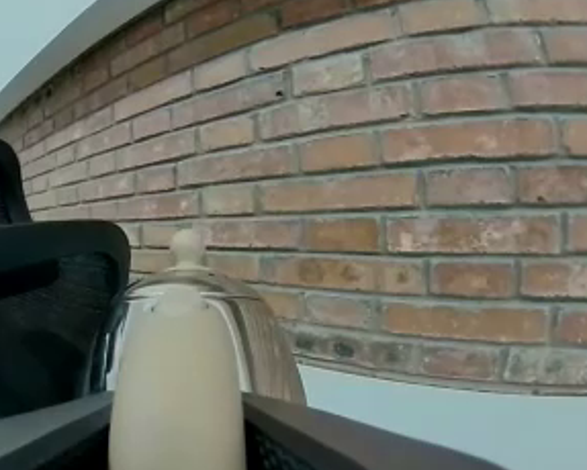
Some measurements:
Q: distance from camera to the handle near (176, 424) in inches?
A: 2.7 inches
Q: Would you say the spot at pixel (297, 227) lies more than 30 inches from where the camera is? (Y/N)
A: N
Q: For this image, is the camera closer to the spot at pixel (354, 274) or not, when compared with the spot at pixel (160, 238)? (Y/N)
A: Y
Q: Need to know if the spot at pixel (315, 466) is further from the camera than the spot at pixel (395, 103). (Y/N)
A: N
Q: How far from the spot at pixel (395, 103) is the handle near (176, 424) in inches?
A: 18.4 inches
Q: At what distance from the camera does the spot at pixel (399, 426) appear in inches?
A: 14.2 inches
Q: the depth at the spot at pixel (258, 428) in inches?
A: 3.1 inches
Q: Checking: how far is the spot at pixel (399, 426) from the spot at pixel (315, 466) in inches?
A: 14.6 inches
